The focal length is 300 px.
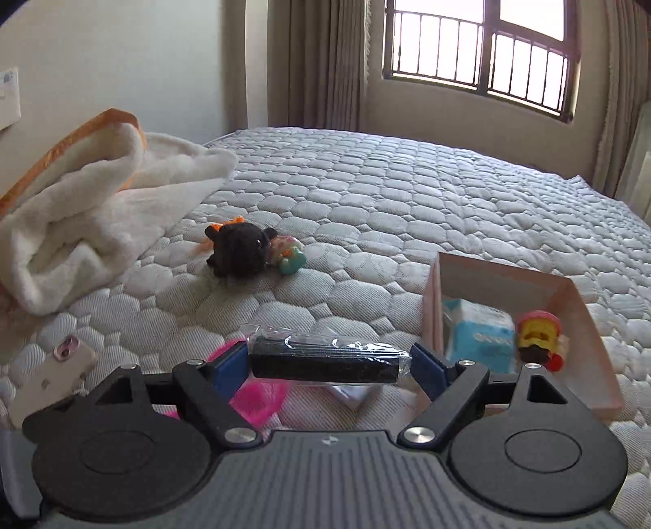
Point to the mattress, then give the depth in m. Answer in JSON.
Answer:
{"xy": [407, 195], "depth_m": 0.631}

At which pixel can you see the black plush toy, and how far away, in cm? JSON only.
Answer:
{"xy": [240, 250], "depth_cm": 36.3}

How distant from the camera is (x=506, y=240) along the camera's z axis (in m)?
0.499

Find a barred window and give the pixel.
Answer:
(480, 53)

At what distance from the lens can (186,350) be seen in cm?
28.7

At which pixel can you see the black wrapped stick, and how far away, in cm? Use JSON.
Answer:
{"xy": [323, 359], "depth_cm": 11.4}

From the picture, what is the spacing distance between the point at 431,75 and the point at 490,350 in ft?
6.796

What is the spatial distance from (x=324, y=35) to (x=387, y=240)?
1.785m

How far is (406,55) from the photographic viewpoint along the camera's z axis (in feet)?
5.294

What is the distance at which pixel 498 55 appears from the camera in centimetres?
138.4

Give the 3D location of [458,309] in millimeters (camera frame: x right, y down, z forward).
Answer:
(127, 34, 280)

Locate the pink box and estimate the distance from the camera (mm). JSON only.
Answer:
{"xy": [586, 321], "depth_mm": 245}

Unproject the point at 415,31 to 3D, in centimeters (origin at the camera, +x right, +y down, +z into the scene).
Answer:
(57.3, -163.1, 148.4)

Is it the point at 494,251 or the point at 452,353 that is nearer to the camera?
the point at 452,353

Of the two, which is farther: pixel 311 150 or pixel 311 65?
pixel 311 65

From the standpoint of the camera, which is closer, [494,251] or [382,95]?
[494,251]

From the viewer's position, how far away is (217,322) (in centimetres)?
32.4

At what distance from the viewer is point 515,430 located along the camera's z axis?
0.172ft

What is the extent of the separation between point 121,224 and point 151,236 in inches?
2.25

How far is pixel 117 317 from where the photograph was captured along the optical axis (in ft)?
1.024

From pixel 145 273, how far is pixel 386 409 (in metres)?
0.367

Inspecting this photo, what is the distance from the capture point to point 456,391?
73mm
